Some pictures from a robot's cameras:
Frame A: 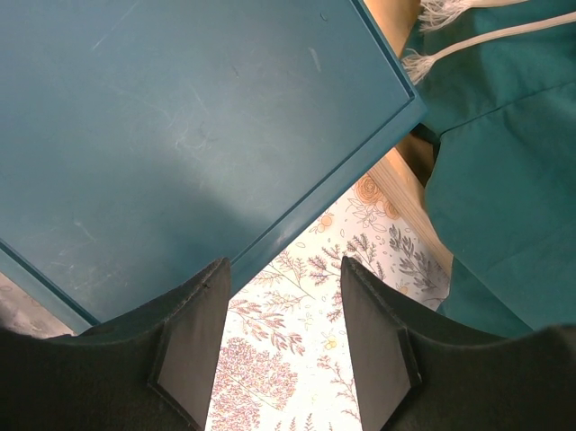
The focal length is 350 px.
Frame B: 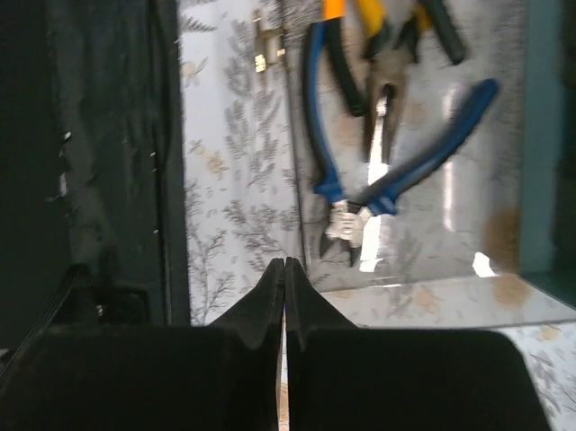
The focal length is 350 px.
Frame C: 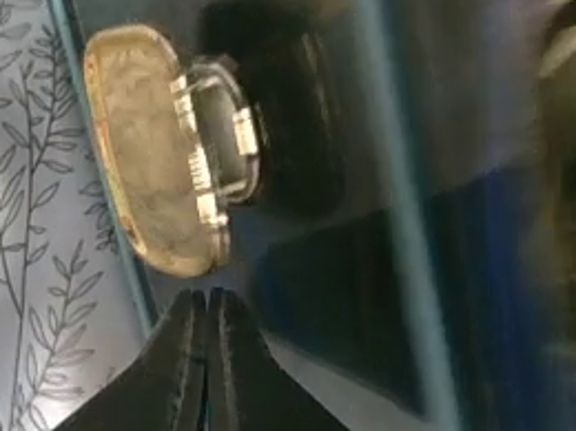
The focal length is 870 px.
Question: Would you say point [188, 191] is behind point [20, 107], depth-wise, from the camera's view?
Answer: No

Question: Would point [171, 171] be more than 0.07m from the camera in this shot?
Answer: Yes

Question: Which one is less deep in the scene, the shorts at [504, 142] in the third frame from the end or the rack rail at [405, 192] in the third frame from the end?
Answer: The shorts

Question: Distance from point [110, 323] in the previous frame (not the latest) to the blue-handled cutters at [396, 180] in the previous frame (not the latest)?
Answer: Approximately 0.228m

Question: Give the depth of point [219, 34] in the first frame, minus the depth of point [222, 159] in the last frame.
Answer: 0.060m

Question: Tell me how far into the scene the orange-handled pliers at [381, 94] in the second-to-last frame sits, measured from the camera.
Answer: Approximately 0.221m

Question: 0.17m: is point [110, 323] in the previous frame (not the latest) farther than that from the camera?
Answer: Yes

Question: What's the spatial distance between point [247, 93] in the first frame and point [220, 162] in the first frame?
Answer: Approximately 0.039m

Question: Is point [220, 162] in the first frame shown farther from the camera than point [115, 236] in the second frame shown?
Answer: No

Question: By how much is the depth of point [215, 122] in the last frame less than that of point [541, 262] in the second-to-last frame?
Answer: 0.142m

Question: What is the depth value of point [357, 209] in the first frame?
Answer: Approximately 0.396m

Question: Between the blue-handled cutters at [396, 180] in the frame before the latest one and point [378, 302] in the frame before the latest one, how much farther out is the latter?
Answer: Approximately 0.035m

